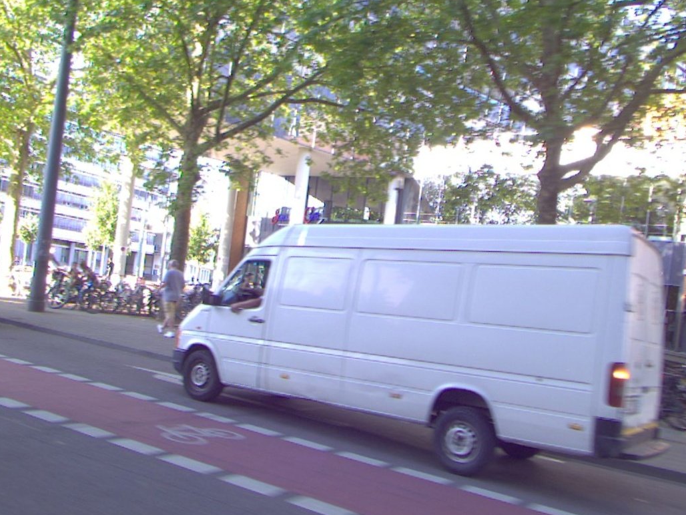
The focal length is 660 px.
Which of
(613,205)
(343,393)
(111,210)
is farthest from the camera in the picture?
(111,210)

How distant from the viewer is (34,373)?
9.48 m

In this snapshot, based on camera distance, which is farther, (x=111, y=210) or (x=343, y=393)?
(x=111, y=210)

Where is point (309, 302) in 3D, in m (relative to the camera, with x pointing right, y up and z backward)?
(-0.40, -0.54, -8.10)

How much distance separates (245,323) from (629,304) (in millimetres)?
4804

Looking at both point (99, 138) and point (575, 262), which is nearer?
point (575, 262)

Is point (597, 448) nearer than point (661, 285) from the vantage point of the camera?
Yes

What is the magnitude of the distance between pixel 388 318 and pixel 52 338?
31.9 feet

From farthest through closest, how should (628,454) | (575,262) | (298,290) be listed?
1. (298,290)
2. (575,262)
3. (628,454)

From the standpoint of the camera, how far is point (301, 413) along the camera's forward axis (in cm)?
916

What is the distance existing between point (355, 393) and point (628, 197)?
1445 centimetres

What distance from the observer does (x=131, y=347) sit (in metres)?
13.7

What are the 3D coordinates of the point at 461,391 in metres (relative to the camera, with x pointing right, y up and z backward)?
(1.22, -1.33, -6.66)

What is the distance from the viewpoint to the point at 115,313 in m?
21.0

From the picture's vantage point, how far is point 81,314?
19588 mm

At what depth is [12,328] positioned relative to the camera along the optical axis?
15.2 meters

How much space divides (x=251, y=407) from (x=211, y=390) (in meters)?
0.59

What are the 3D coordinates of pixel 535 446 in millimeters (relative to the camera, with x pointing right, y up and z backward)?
(1876, -1769, -6224)

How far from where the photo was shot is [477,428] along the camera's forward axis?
657cm

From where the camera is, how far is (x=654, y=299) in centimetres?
631

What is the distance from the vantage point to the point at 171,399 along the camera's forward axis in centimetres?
885

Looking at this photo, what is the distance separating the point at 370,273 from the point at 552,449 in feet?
9.24

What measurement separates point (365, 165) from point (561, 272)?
14.4 metres
